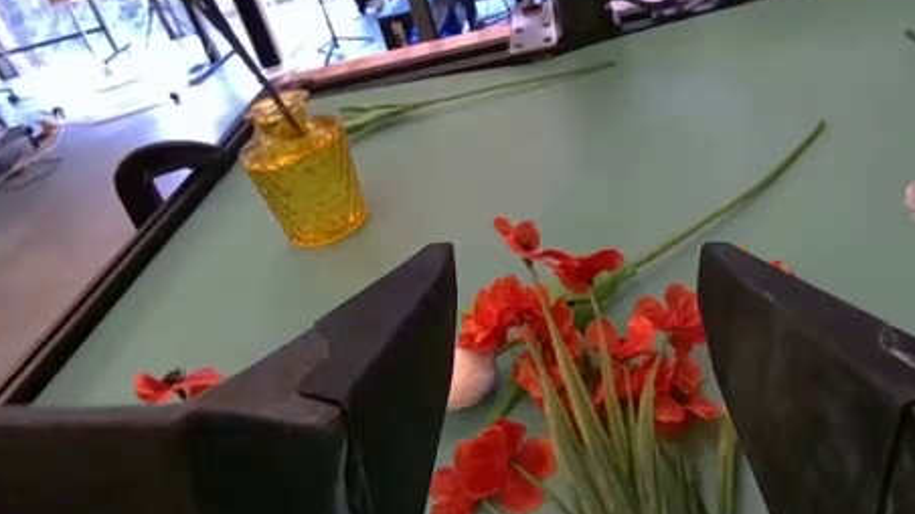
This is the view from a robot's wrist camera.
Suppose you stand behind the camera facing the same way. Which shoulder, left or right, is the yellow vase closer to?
Left
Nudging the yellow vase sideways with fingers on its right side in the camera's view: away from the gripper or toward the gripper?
Away from the gripper
